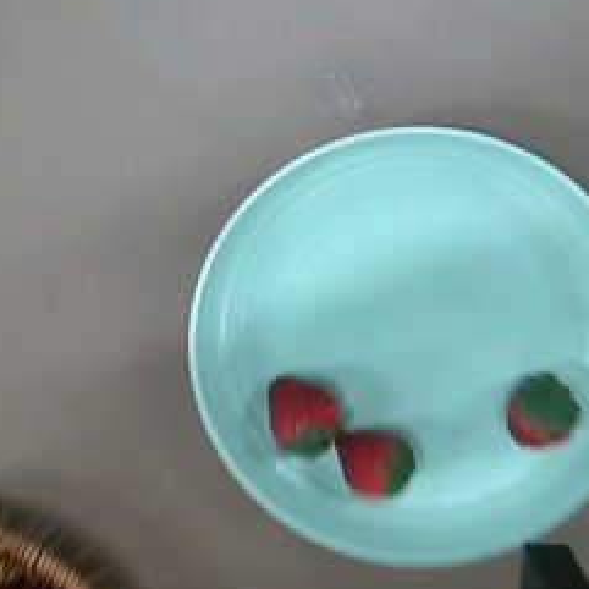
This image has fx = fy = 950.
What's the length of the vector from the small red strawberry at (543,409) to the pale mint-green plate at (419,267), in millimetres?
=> about 81mm
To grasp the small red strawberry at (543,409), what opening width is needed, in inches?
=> about 1.2in
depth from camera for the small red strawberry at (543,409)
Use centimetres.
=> about 40.5cm
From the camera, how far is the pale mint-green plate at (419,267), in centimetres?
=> about 42.1cm
